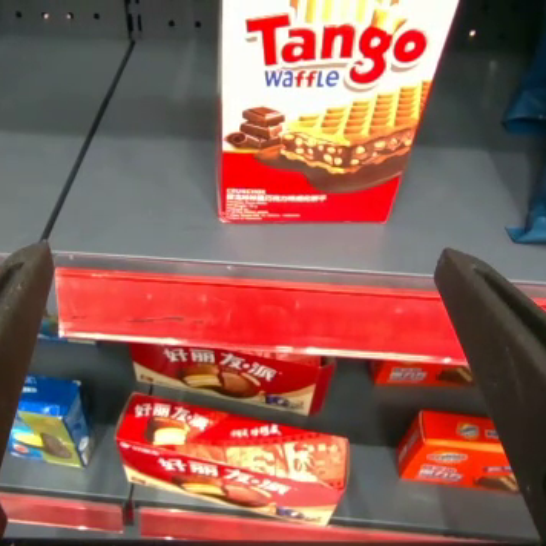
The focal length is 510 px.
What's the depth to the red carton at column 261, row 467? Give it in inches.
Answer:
19.9 inches
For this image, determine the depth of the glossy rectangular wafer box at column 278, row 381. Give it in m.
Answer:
0.615 metres
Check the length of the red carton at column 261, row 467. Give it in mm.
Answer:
236 millimetres
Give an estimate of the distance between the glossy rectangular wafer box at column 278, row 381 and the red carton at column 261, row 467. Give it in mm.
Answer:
131 millimetres
